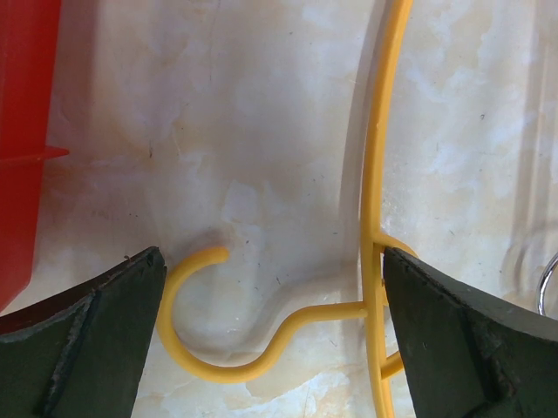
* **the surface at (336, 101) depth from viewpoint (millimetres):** 151
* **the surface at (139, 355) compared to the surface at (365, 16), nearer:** surface at (139, 355)
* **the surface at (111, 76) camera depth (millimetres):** 138
